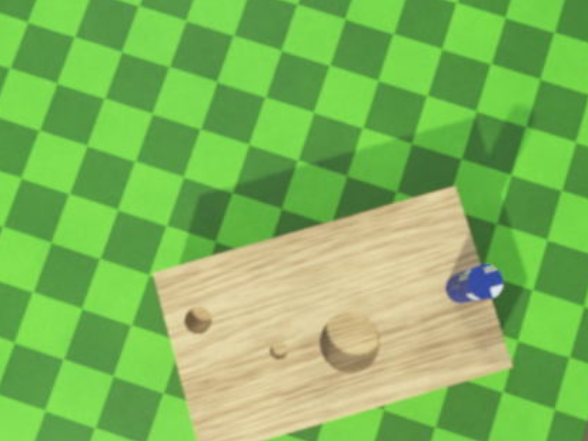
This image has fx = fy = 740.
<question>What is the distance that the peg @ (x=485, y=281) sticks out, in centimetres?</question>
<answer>6.0 centimeters.</answer>
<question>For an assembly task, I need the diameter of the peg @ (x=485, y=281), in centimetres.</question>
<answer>1.6 centimeters.</answer>
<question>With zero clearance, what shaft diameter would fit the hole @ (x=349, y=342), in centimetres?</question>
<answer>3.3 centimeters.</answer>
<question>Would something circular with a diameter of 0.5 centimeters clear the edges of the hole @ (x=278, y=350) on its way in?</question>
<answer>Yes.</answer>
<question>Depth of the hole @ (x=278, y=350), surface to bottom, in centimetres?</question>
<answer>0.3 centimeters.</answer>
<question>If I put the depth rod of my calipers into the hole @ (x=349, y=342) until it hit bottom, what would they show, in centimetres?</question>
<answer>1.2 centimeters.</answer>
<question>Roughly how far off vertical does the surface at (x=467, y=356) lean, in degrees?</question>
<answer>90 deg.</answer>
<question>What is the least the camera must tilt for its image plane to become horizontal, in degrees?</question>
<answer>8 deg.</answer>
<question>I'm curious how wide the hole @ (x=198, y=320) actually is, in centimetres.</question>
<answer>1.5 centimeters.</answer>
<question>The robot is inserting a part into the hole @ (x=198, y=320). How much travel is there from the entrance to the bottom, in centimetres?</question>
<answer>0.9 centimeters.</answer>
